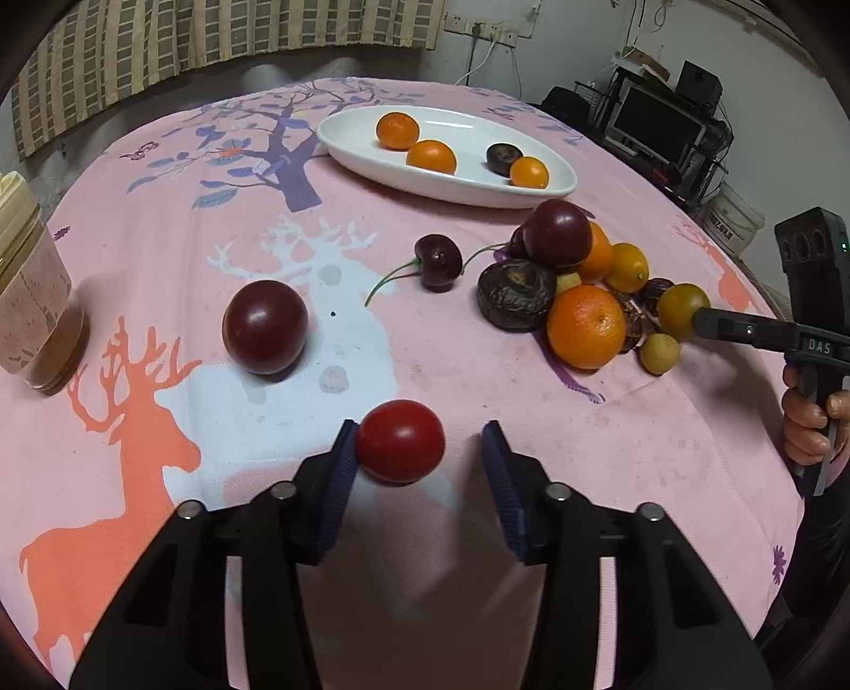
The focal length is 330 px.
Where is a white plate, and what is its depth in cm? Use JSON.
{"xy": [346, 132], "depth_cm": 27.5}
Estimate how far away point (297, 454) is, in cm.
11.4
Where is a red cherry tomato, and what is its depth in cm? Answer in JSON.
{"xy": [399, 444], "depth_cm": 10.1}
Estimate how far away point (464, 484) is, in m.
0.118
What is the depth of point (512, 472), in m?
0.086
